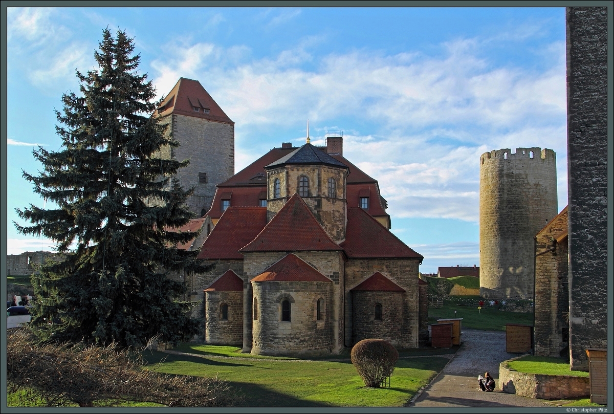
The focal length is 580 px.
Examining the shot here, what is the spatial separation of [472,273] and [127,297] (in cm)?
5896

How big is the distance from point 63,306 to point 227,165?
34222mm

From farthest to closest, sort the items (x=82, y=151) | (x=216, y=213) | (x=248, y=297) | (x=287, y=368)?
1. (x=216, y=213)
2. (x=248, y=297)
3. (x=287, y=368)
4. (x=82, y=151)

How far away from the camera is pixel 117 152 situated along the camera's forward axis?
736 inches

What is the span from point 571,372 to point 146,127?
591 inches

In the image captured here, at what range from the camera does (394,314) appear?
28.0 meters

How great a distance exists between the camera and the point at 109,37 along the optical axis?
62.4 ft

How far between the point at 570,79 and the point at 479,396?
34.5ft

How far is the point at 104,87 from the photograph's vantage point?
18844 millimetres

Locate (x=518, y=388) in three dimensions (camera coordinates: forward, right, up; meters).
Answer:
(16.70, 6.15, -5.28)

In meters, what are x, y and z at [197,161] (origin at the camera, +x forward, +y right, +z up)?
(48.94, -9.34, 3.88)

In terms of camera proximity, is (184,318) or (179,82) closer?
(184,318)

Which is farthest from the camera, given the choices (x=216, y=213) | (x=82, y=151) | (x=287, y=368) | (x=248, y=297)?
(x=216, y=213)

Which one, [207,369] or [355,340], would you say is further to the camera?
[355,340]

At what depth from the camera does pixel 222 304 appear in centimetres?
2912

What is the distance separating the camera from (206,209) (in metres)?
49.1

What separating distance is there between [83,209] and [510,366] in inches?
561

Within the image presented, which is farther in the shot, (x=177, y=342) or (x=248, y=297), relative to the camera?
(x=248, y=297)

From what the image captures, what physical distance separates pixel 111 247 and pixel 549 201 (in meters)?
38.5

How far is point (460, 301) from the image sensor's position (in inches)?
1981

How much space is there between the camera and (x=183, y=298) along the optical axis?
32.2 m

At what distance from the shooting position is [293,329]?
2522cm

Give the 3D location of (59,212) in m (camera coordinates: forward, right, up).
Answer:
(18.02, -7.75, -0.16)
